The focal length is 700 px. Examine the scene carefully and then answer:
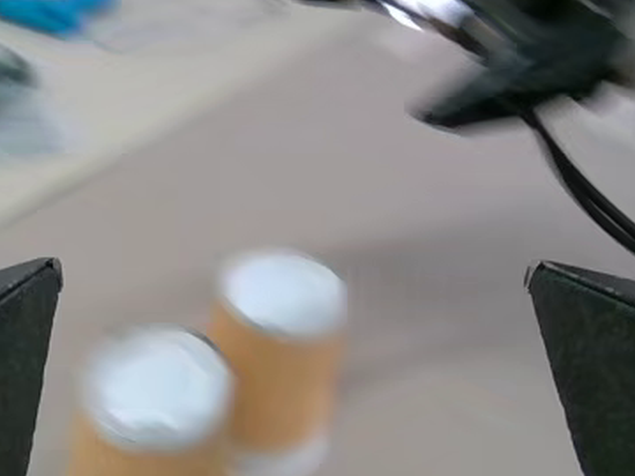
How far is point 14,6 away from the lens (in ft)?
1.981

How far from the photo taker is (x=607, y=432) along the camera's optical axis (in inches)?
3.46

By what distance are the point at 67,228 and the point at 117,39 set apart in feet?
0.975

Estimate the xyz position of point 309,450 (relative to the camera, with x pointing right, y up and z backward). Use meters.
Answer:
(-0.004, -0.095, -0.312)

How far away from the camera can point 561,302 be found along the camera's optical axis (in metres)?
0.099

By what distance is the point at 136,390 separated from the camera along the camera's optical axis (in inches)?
8.67

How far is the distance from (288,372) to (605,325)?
198 mm

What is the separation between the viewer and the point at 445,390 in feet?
1.195

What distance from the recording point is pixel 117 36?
641 millimetres

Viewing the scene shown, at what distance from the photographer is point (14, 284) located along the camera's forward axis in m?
0.082

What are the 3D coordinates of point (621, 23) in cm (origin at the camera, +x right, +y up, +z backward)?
(10.1, 7.2, -24.4)

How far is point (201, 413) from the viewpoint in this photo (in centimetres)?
22.2

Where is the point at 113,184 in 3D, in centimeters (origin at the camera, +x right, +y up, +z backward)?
(-13.4, 3.6, -44.9)

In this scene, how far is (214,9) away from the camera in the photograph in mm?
754
